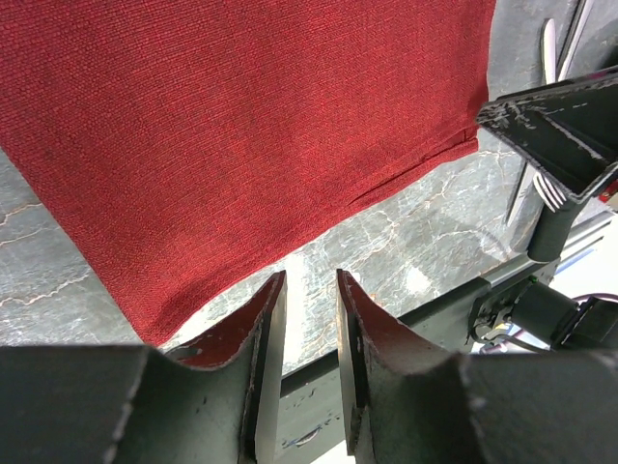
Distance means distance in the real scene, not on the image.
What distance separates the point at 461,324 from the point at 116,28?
41.6cm

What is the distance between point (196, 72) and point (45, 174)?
64 mm

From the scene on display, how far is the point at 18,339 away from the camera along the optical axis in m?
0.150

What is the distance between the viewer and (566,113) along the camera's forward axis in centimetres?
20.5

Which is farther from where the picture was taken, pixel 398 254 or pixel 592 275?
pixel 592 275

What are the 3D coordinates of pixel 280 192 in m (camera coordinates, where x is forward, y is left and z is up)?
(0.191, 0.017, 0.020)

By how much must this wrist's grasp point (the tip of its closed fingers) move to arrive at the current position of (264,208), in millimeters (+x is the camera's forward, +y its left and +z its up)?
(39, 23, 31)

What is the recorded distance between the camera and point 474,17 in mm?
217

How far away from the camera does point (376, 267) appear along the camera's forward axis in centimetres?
27.9

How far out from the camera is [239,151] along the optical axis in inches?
6.60

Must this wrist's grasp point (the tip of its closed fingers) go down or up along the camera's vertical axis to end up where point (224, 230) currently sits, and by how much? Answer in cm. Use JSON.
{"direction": "up", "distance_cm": 2.0}

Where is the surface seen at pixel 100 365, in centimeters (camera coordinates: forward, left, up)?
(3.3, 1.9, -1.2)

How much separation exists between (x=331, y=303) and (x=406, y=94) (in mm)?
144

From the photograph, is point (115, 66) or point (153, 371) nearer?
point (153, 371)

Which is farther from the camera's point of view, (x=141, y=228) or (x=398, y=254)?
(x=398, y=254)

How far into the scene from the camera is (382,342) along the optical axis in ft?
0.267

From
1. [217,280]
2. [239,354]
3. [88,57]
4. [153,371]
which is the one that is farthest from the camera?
[217,280]

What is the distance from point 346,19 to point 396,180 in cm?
9.9

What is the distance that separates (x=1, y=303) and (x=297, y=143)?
13.7 cm

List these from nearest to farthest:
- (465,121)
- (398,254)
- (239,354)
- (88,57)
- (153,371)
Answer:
(153,371), (239,354), (88,57), (465,121), (398,254)

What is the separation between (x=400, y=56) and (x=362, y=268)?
138mm

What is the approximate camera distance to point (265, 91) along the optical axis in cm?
16.2

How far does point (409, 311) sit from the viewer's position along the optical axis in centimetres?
35.3

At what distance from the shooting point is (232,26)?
0.469 feet

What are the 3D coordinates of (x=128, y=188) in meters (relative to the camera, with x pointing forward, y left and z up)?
(0.147, 0.072, 0.018)

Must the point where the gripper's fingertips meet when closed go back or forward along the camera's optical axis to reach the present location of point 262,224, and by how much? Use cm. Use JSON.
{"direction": "forward", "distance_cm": 4.3}

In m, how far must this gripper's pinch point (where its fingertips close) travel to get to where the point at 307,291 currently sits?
0.096
